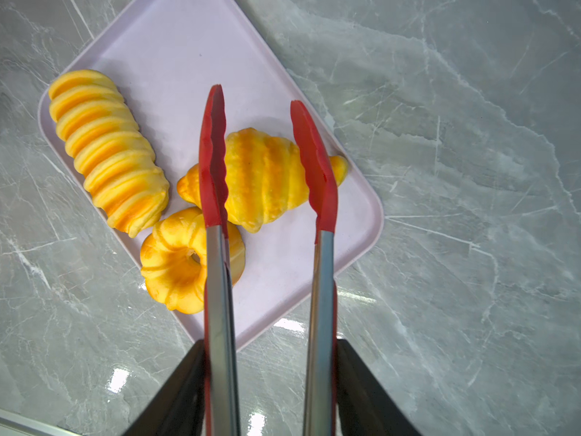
| depth of pixel 285,341 | 9.9 in |
| nearest to cam (pixel 523,205|pixel 160,262) | Pixel 160,262 |
| 3D distance between pixel 285,341 and pixel 293,36 | 11.0 in |
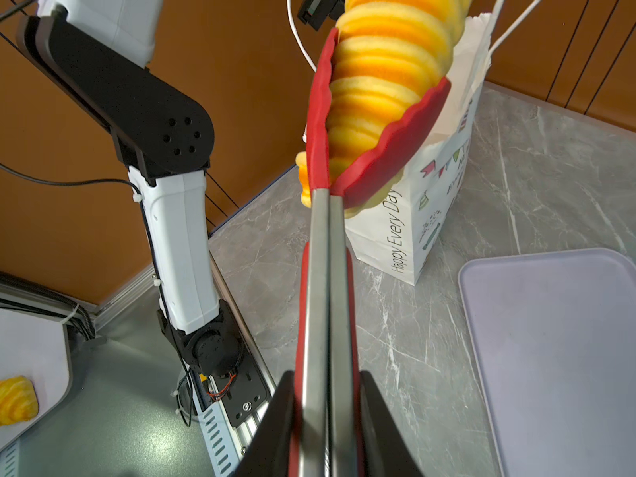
| depth of pixel 364,29 | 4.6 in |
| nearest to cam (pixel 413,126|pixel 396,430) | Pixel 396,430 |
| 3D distance between pixel 413,126 and pixel 364,29 | 1.8 in |
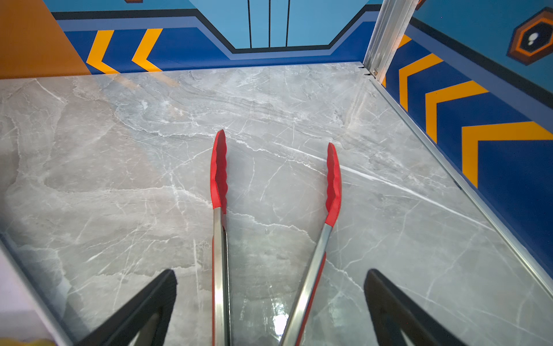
| depth of pixel 333,233 | 7.0 in |
| nearest to cam (pixel 389,48|pixel 431,318) | Pixel 431,318 |
| 3D distance between pixel 431,318 and pixel 115,31 | 20.4 in |
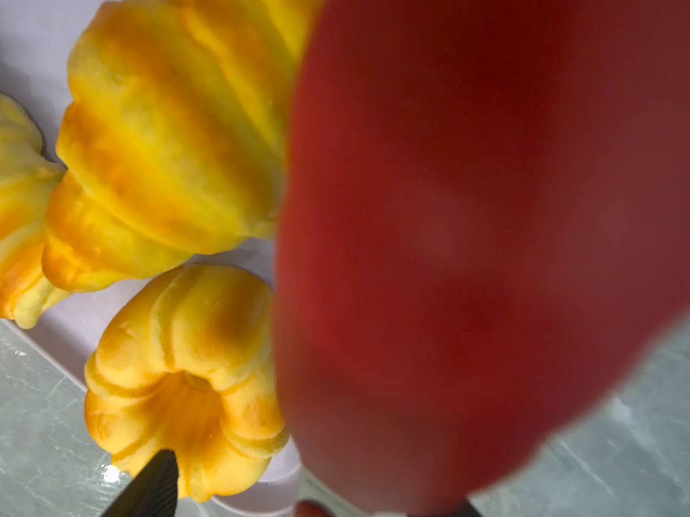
| depth of pixel 20,90 | 5.2 in |
| nearest to cam (pixel 565,455|pixel 189,370) | Pixel 189,370 |
| 3D distance between pixel 53,505 and pixel 20,90 | 8.2 in |
